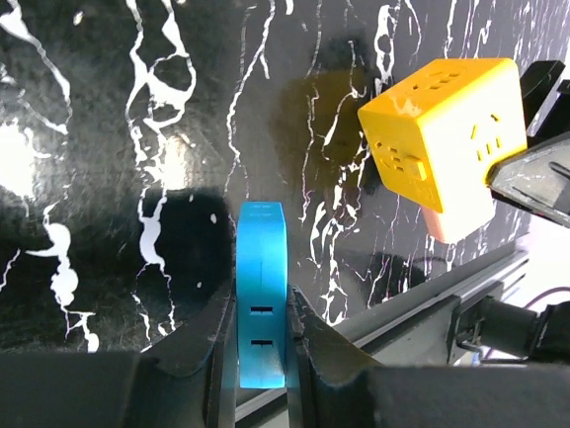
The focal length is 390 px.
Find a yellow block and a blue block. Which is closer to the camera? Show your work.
Yellow block: pixel (449, 121), depth ~ 18.2 cm
Blue block: pixel (261, 232), depth ~ 12.3 cm
Depths: 12.3 < 18.2
Closer: blue block
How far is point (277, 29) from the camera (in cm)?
17.3
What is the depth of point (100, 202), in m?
0.132
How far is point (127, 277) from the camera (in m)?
0.146
